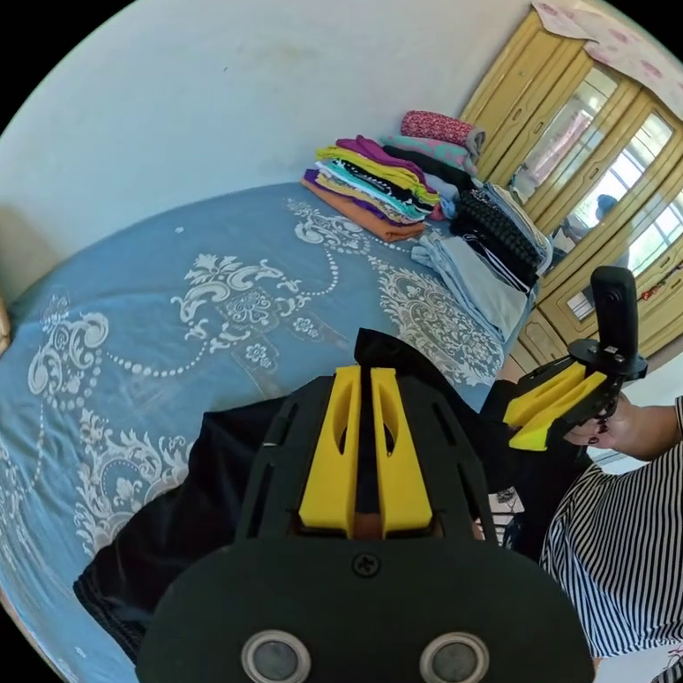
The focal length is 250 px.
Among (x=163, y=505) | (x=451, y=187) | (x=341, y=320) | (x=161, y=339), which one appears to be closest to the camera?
(x=163, y=505)

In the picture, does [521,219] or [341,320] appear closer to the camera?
[341,320]

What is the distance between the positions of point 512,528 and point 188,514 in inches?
32.99

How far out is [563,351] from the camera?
1592 mm

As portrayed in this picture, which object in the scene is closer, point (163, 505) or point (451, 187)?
point (163, 505)

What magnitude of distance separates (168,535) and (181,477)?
0.385 feet

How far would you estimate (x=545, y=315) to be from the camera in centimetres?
163.3

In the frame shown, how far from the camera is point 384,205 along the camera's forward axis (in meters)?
0.95

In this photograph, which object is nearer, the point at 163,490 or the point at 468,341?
the point at 163,490

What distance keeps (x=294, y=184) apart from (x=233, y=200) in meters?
0.35

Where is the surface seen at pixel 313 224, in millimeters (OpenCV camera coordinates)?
(-118, -472, 953)

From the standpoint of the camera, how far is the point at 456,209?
1232 millimetres

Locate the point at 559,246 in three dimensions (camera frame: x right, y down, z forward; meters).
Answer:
(1.639, -0.819, 1.392)

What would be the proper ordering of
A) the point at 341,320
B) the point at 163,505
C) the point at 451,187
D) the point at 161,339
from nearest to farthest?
the point at 163,505
the point at 161,339
the point at 341,320
the point at 451,187

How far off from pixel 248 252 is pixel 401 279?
0.54m

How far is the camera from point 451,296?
3.065ft

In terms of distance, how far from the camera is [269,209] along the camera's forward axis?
37.00 inches

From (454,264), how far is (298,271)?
59.0 cm

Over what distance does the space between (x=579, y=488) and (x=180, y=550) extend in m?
0.91

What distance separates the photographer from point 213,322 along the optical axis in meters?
0.60

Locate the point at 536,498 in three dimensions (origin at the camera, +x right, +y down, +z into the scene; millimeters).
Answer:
(546, 426, 462)

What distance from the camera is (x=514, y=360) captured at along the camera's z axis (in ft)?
6.56

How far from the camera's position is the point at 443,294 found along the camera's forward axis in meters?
0.92
